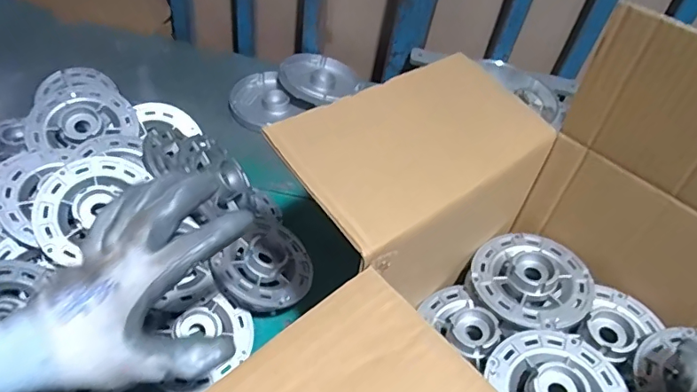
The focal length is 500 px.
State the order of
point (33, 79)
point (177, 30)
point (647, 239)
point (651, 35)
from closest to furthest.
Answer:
point (651, 35), point (647, 239), point (33, 79), point (177, 30)

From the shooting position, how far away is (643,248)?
0.458m

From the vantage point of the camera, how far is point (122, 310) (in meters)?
0.303

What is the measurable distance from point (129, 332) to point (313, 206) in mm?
376

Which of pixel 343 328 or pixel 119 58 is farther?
pixel 119 58

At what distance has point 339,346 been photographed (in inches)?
11.52

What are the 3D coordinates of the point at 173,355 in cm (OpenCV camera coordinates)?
(-11.0, 10.0, 31.4)

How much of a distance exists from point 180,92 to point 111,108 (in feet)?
0.746

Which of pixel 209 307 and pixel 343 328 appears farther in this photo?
pixel 209 307

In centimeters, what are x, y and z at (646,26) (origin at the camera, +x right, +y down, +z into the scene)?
(21.9, -12.5, 36.8)

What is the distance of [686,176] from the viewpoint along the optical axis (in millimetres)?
398

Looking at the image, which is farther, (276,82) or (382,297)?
(276,82)

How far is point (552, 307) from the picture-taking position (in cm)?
45.8

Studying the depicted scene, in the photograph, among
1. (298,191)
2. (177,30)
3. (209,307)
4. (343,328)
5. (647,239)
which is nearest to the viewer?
(343,328)

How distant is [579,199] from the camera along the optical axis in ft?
1.580

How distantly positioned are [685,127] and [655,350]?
0.185 metres

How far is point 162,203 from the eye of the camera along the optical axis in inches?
13.39

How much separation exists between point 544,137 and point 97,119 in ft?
1.547

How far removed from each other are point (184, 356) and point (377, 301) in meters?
0.128

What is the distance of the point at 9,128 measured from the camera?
588 mm

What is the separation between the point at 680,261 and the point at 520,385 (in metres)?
0.180

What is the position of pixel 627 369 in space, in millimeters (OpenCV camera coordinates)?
(235, 146, 421)

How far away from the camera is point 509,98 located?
18.90 inches
